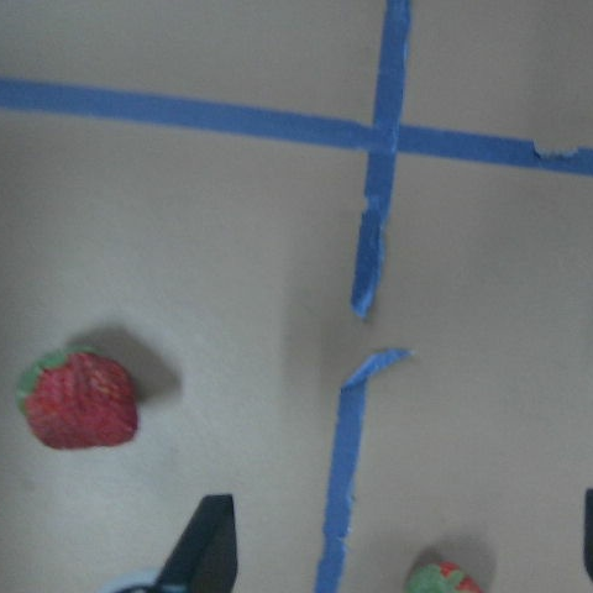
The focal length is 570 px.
(1) Hey, is the red strawberry located at (77, 402) within 20 centimeters of your fingertips right now? Return a boolean.
Solution: True
